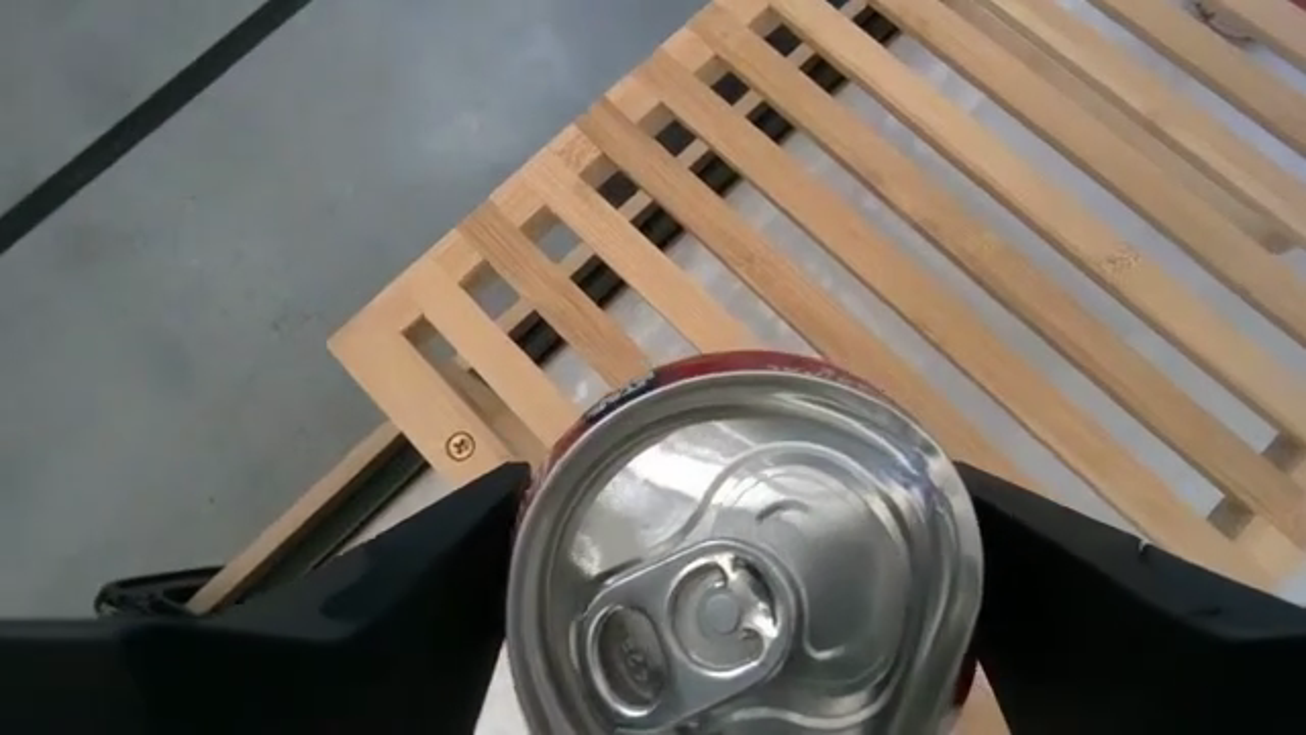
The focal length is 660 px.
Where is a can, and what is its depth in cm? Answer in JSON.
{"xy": [745, 582], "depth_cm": 7.6}
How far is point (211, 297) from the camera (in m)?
1.25
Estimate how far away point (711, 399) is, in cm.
8.4
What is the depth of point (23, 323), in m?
1.25
